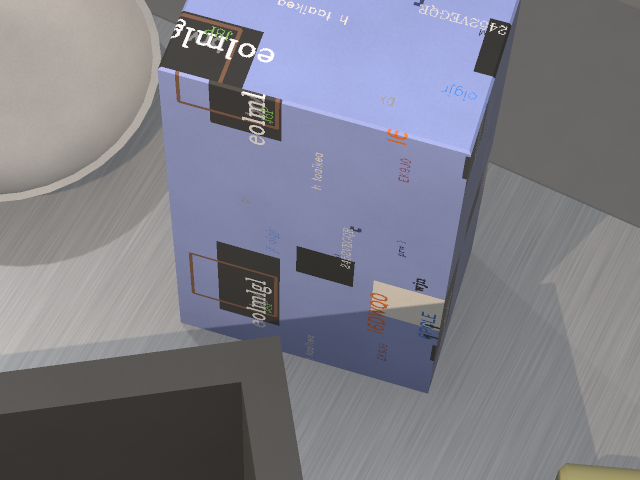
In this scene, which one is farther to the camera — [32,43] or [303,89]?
[32,43]

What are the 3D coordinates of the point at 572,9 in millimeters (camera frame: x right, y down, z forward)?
(219, -200, 1647)

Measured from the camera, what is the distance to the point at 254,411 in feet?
1.561

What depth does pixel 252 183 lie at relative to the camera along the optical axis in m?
0.573

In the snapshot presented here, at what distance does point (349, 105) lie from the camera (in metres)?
0.528

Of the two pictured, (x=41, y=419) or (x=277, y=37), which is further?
(x=277, y=37)

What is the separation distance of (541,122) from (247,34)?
107.2 cm

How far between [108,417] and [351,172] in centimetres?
11.1

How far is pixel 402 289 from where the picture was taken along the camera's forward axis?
60.3 centimetres

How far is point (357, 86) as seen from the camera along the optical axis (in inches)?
20.92

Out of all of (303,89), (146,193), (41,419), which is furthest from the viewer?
(146,193)

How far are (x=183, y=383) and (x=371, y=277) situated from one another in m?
0.135

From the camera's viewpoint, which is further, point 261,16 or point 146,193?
point 146,193

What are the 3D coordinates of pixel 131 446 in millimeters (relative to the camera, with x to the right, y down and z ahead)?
(-50, 55, 505)

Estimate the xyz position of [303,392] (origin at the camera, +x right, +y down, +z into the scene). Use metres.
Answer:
(-0.006, 0.053, 0.664)

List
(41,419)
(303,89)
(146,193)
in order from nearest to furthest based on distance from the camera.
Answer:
(41,419)
(303,89)
(146,193)

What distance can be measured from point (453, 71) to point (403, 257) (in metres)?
0.074

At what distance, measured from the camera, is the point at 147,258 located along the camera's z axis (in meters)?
0.688

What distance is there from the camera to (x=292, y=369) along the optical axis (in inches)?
26.31

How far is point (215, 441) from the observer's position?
51.1cm

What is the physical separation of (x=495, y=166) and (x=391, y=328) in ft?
0.353

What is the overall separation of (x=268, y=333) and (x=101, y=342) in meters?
0.060

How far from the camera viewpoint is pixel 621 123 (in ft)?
5.223
